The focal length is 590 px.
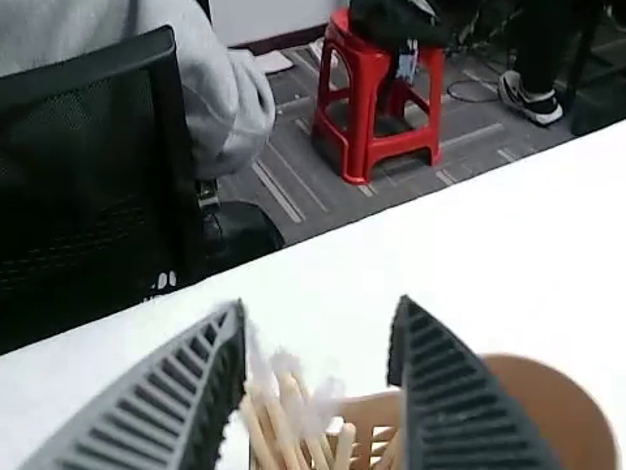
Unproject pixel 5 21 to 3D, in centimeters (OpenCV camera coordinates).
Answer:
(-30.3, -21.1, 56.0)

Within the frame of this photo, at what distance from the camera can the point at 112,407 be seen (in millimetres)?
92

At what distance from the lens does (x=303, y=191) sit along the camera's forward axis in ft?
5.716

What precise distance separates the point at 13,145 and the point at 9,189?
6.3 cm

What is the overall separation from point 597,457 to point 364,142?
1.459 metres

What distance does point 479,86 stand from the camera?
83.41 inches

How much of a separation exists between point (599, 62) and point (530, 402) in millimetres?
2201

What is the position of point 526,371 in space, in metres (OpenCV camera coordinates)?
(0.090, 0.058, 0.260)

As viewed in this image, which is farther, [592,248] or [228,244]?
[228,244]

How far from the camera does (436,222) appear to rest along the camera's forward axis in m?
0.577

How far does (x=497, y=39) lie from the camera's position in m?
2.219

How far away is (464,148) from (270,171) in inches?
24.25

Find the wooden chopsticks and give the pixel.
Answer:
[299,435]

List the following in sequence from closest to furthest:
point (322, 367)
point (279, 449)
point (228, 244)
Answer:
point (279, 449)
point (322, 367)
point (228, 244)

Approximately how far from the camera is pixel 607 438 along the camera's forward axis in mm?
235

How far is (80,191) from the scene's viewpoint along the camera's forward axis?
675 millimetres

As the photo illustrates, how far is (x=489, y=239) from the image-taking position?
0.559m

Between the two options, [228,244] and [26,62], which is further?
[228,244]
